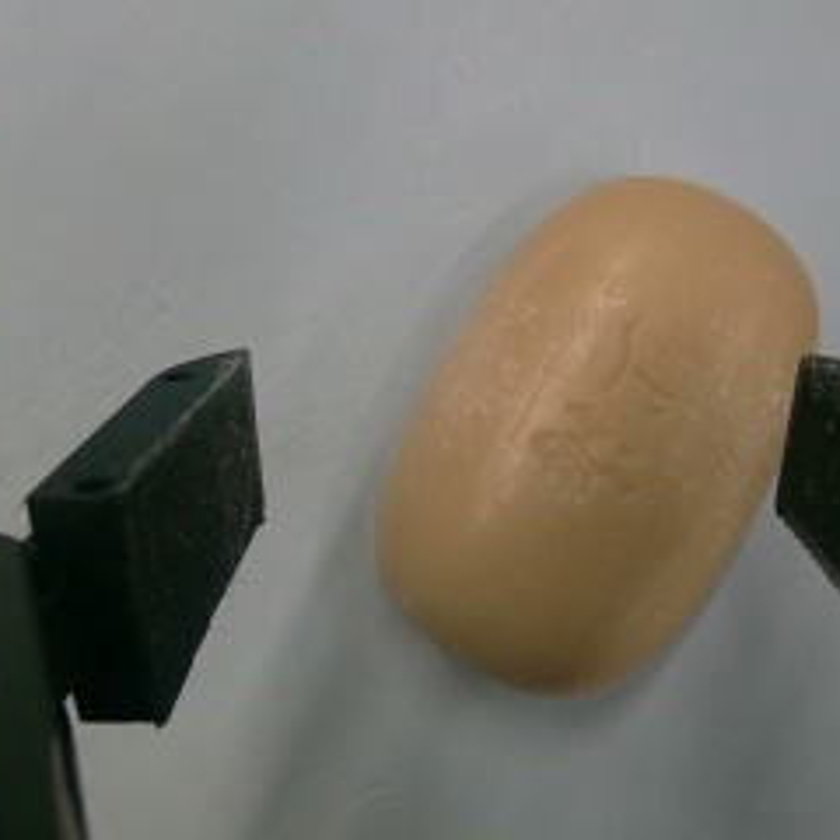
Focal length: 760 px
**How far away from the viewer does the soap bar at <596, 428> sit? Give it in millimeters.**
~122 millimeters

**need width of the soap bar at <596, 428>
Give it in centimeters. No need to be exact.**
~6 centimeters

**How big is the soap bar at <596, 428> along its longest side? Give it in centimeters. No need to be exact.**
~9 centimeters

